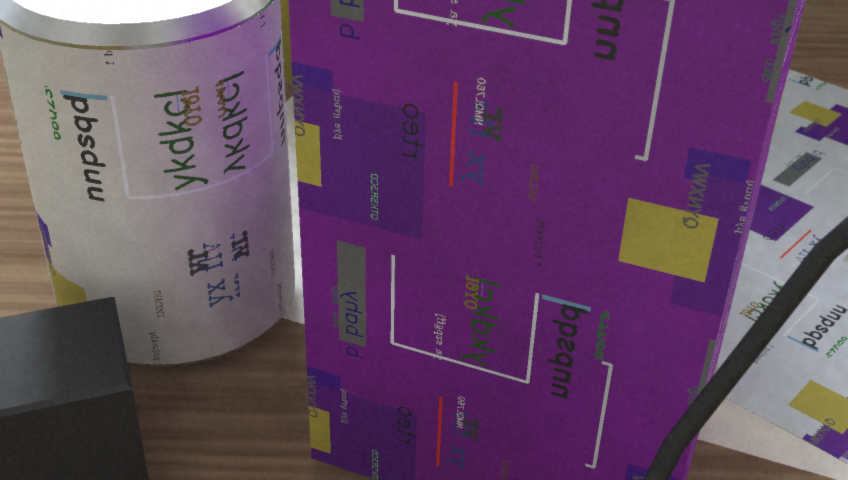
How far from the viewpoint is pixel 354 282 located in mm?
254

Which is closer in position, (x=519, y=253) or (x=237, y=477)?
(x=519, y=253)

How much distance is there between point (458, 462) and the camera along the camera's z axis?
274mm

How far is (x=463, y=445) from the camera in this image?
270 millimetres

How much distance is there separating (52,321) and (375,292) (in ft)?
0.296

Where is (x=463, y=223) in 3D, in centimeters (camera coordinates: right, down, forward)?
(0.8, -0.4, 23.2)

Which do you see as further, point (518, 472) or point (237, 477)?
point (237, 477)

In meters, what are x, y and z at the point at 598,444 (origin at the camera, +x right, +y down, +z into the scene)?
(0.040, 0.047, 0.252)

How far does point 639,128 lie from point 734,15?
0.028 metres

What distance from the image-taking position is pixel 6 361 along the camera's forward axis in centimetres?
27.0

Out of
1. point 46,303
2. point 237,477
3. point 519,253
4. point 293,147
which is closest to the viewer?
point 519,253

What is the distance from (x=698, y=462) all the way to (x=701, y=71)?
142 mm

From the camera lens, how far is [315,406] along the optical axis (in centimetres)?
28.3

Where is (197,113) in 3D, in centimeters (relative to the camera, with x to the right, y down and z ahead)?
(-5.7, -3.2, 27.6)

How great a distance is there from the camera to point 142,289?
302 mm

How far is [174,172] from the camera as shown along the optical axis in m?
0.282

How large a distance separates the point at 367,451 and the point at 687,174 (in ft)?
0.401

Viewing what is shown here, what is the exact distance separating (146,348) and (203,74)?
3.46 inches

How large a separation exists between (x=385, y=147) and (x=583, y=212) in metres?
0.044

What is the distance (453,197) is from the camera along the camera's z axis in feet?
0.753

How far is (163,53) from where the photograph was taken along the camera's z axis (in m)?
0.263

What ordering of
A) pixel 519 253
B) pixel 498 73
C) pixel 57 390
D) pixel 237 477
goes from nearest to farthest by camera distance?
1. pixel 498 73
2. pixel 519 253
3. pixel 57 390
4. pixel 237 477
